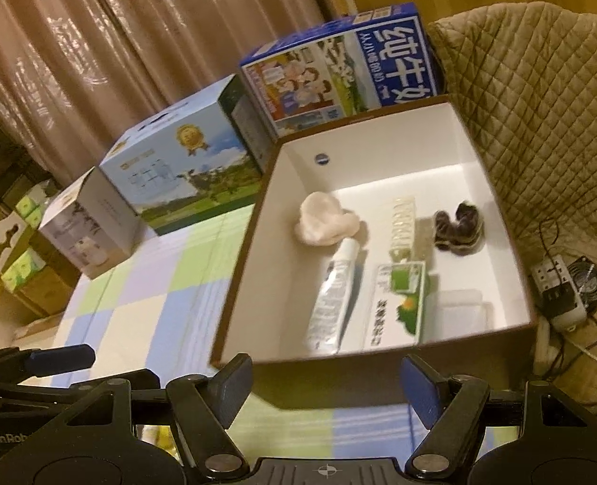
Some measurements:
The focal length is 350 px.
the spot at pixel x=553, y=103 z distance from camera - 48.2cm
the spot at pixel x=403, y=108 z distance from camera - 43.0cm
the spot at pixel x=457, y=120 z distance from camera - 38.2cm
the spot at pixel x=408, y=173 z distance from camera - 50.3cm
the spot at pixel x=472, y=147 z distance from camera - 32.8cm
the spot at pixel x=529, y=423 z distance from camera - 5.7cm
the spot at pixel x=353, y=57 distance to camera - 45.7cm
